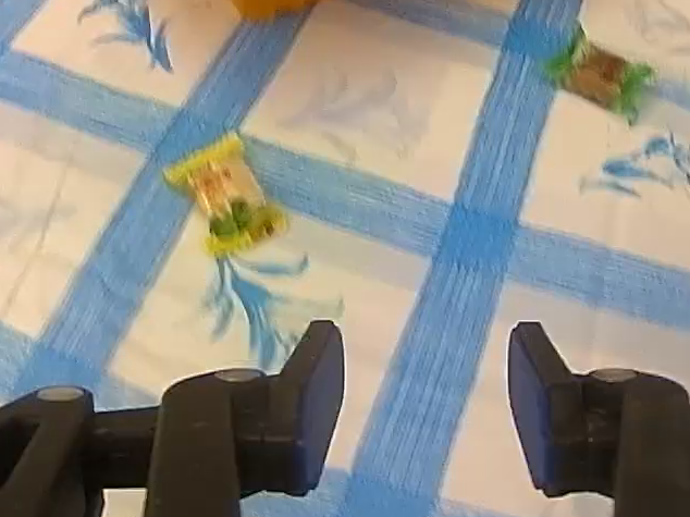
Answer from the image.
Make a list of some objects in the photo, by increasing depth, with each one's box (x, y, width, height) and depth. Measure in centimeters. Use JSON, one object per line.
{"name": "yellow wrapped candy", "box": [164, 133, 122, 123], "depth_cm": 29.5}
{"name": "green wrapped candy", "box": [545, 24, 110, 100], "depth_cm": 34.6}

